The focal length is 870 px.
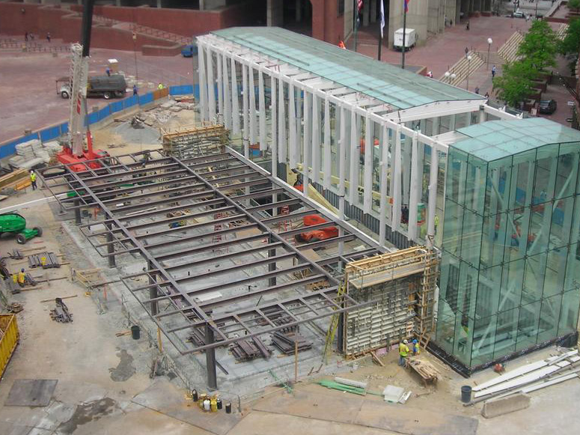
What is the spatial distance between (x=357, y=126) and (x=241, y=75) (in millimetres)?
16459

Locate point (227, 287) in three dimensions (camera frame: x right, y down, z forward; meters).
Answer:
(-3.04, 3.38, 42.41)

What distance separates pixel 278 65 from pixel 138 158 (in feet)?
66.7

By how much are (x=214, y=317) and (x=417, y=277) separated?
33.0 feet

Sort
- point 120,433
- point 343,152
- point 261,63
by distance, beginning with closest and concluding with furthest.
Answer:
point 120,433
point 343,152
point 261,63

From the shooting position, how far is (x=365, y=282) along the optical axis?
40466 millimetres

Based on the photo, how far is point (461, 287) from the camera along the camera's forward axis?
40.0 metres

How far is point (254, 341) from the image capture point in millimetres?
42438

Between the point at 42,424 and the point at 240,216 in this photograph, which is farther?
the point at 240,216

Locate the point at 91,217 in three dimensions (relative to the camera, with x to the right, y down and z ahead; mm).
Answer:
(-13453, 1, 59774)

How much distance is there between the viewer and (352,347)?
136 ft

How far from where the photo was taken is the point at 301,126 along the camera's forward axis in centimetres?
5283

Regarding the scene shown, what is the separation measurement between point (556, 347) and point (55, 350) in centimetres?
2481

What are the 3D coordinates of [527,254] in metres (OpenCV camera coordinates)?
(10.87, 1.71, 39.55)

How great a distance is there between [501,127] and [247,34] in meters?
27.0

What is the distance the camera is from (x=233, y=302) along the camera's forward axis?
40.4 metres

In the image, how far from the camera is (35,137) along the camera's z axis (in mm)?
74528

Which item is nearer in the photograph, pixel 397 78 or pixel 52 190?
pixel 397 78

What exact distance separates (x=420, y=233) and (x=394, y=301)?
4138mm

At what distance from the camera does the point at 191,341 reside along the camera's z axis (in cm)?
4294

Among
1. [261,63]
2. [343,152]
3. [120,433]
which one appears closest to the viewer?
[120,433]

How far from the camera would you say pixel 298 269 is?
44.0 m

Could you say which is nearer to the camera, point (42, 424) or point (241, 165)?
point (42, 424)
